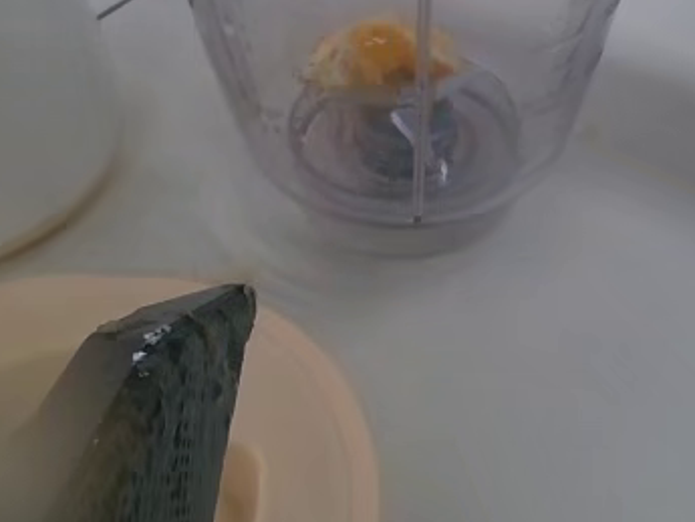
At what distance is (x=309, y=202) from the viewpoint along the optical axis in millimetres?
231

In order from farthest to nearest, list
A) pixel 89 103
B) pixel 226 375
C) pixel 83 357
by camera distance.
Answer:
pixel 89 103 > pixel 226 375 > pixel 83 357

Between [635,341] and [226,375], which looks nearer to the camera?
[226,375]

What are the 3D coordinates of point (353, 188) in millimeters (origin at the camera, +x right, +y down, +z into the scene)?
(2, -20, 223)

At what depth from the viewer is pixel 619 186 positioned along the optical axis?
25.3cm

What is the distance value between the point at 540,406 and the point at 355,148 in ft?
0.268

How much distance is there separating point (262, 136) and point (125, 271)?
61 millimetres

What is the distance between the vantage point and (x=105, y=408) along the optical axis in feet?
0.224

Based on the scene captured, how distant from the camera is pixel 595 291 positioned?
22.4 cm

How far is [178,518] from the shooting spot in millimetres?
79

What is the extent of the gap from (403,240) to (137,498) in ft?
0.583

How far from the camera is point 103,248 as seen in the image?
24.8 cm

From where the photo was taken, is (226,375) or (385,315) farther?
(385,315)

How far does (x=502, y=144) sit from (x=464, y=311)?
1.93 inches

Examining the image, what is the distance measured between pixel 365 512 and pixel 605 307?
0.095m

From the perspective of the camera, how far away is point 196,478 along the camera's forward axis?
8.5 centimetres

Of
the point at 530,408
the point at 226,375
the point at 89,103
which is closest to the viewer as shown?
the point at 226,375

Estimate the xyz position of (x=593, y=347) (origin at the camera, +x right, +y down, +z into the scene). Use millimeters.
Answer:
(66, 23, 211)

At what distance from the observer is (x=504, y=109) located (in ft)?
0.707

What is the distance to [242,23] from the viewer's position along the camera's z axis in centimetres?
19.2

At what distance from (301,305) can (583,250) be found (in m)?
0.085

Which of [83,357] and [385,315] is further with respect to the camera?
[385,315]

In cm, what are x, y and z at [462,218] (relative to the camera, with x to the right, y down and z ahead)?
(3.5, -1.3, 24.2)
